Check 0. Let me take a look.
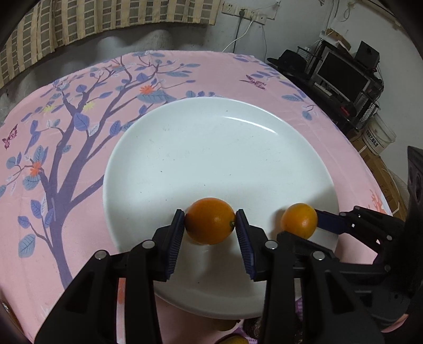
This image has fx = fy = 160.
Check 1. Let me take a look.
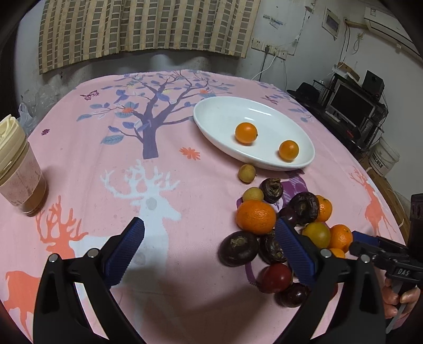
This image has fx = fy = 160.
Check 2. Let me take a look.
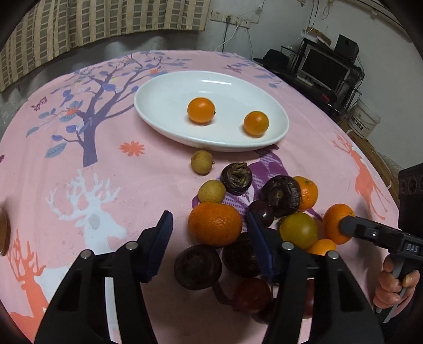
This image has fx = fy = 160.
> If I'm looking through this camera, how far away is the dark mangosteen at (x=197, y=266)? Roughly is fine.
10 centimetres
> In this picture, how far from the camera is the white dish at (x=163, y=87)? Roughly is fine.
27 centimetres
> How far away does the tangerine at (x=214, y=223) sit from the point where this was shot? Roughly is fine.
11 centimetres
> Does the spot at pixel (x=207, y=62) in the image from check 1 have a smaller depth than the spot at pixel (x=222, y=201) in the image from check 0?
No
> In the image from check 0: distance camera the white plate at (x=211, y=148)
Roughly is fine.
20 centimetres
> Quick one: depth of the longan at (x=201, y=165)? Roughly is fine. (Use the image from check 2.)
17 centimetres
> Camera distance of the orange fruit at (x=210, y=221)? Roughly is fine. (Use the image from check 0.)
11 centimetres
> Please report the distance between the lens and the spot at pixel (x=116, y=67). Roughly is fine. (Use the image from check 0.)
29 centimetres
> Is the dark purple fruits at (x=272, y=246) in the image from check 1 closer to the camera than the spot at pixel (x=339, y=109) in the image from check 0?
Yes
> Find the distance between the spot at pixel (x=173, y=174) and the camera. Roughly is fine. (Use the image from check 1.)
21 centimetres
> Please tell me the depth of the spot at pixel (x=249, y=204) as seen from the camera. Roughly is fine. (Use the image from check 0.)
16 centimetres
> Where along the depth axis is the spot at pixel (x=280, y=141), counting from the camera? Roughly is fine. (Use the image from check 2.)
25 centimetres
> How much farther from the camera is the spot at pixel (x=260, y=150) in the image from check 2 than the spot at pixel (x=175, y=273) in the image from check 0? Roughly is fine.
11 centimetres
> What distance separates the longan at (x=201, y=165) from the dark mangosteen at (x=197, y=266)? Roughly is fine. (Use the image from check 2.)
10 centimetres
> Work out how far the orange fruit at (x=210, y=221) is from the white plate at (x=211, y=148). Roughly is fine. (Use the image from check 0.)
11 centimetres
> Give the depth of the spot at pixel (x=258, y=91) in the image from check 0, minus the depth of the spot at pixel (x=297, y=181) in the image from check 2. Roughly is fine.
17 centimetres
